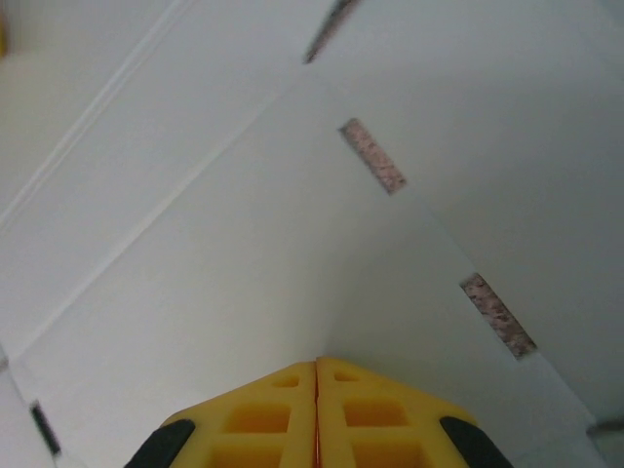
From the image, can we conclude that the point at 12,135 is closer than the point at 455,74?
No

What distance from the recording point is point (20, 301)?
132 millimetres

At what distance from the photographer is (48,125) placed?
127mm

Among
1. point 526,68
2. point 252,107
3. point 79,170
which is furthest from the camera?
point 79,170

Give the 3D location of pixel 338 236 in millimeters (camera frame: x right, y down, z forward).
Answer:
(6, 0, 92)

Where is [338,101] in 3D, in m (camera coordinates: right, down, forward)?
(0.006, -0.032, 0.092)

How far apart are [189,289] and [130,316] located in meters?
0.025

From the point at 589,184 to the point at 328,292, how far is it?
60 millimetres

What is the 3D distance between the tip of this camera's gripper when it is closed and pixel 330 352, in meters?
0.007

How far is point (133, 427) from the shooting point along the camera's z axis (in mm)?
117

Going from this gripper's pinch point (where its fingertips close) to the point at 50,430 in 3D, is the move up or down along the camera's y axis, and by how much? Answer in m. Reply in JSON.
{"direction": "down", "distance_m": 0.033}

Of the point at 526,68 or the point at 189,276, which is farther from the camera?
the point at 189,276

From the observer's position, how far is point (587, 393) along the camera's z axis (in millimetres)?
77

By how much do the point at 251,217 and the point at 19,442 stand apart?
12.5cm

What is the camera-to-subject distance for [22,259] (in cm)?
13.1

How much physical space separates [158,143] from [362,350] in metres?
0.081

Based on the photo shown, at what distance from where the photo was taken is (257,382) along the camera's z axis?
0.259 feet

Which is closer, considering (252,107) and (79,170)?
(252,107)

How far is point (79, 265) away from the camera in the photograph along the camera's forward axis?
12.2cm

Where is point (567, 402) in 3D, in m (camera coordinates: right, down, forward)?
(0.053, 0.035, 0.078)

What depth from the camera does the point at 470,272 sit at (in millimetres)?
83

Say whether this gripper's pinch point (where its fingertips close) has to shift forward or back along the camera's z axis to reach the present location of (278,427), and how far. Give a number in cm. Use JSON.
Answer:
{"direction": "back", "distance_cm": 2.2}

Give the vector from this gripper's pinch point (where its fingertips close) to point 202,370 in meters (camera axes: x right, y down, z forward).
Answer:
(-0.032, 0.003, 0.013)

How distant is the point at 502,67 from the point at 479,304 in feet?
0.166

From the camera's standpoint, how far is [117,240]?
115mm

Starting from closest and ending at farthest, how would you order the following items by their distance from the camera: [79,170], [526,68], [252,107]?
[526,68], [252,107], [79,170]

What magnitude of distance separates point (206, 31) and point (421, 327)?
9.5 centimetres
